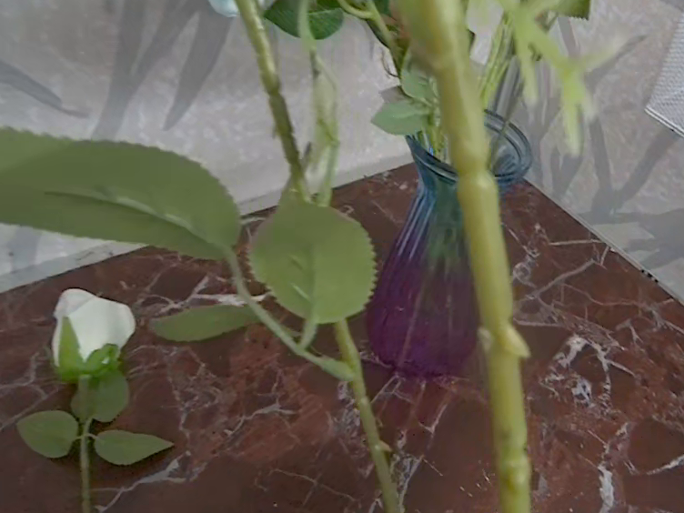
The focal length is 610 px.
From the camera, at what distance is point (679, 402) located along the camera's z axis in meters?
0.572

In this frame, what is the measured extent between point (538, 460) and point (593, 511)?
2.38 inches

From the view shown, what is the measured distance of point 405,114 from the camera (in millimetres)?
398

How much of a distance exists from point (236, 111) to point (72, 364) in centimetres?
28.2

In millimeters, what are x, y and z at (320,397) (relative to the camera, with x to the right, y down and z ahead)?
(-12, 112, 557)

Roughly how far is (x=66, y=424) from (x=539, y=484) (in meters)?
0.356

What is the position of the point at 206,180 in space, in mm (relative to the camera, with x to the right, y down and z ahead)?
(-29, -17, 161)

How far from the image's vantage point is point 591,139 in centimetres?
81.0

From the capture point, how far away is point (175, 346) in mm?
587

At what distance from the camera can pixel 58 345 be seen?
53.4cm

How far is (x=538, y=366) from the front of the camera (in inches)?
23.43

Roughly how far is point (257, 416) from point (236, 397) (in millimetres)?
24

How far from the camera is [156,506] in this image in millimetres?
486

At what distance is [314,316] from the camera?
0.563ft

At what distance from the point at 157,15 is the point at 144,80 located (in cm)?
5.8

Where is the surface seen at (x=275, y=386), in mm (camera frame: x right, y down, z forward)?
(-49, 102, 564)

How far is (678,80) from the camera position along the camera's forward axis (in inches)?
23.22

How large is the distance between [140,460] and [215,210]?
1.286ft
